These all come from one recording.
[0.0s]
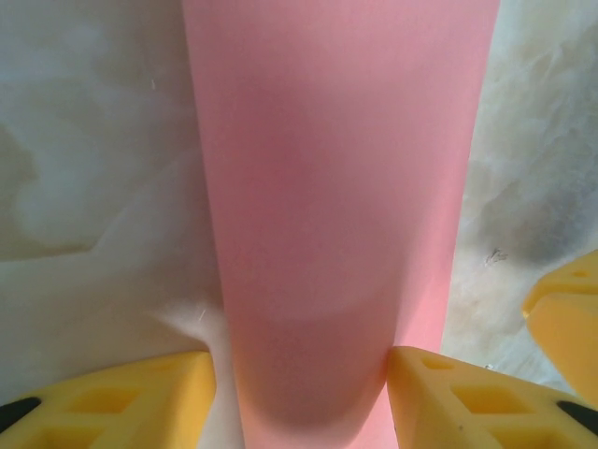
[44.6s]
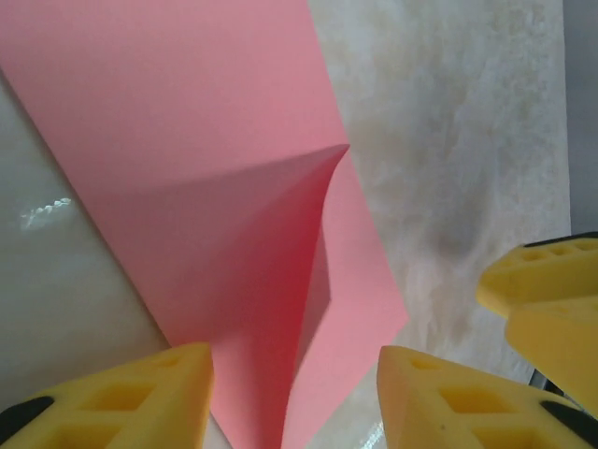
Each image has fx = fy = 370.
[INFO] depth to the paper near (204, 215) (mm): 102
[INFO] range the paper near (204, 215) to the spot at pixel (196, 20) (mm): 52
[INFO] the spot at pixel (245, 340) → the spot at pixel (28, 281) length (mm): 60
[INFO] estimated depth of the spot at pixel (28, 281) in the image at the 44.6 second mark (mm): 75
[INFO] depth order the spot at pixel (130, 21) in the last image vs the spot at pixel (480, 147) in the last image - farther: spot at pixel (480, 147) in the last image
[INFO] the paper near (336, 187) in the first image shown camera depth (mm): 81
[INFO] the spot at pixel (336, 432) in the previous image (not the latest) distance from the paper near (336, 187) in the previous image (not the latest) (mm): 76
